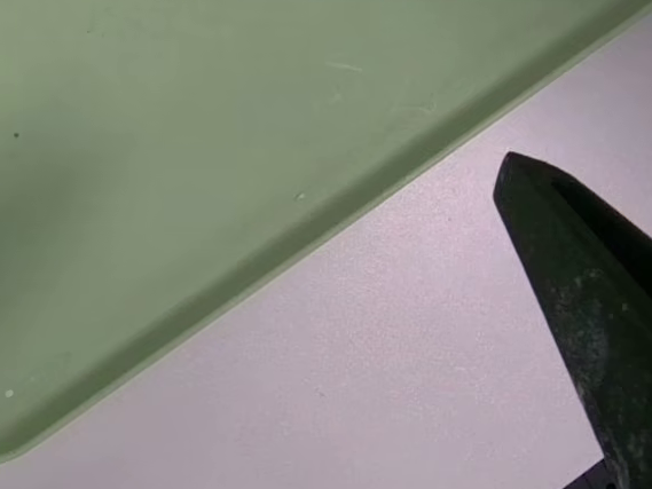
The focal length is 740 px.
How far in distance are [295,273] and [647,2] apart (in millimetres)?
162

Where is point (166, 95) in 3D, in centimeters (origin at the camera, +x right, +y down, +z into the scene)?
(-5.3, -5.0, 24.0)

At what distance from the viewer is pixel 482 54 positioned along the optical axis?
0.903 feet

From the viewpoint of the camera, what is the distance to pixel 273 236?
260mm

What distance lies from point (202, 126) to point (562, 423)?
0.591 feet

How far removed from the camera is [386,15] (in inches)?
10.28

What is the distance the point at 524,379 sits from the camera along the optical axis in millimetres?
303

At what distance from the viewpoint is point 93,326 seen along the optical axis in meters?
0.243

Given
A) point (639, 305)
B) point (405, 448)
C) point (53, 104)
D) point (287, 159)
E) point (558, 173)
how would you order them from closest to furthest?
1. point (639, 305)
2. point (558, 173)
3. point (53, 104)
4. point (287, 159)
5. point (405, 448)

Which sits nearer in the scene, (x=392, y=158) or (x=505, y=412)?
(x=392, y=158)

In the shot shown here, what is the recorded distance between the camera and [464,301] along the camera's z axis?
0.951ft

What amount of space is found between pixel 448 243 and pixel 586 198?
169mm

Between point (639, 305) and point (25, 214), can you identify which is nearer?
point (639, 305)

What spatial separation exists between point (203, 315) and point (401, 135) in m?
0.094

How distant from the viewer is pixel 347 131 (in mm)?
263

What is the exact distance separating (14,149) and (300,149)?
9.7 cm

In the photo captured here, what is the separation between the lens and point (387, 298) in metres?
0.280

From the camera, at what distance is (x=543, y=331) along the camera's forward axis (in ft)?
0.993

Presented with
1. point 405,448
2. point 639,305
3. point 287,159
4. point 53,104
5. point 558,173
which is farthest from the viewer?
point 405,448

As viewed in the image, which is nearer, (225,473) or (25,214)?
(25,214)

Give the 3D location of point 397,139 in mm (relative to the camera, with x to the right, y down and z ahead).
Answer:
(24, -37, 270)

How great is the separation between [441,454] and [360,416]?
1.43 inches

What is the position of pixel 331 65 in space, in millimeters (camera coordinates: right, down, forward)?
(1, -62, 257)
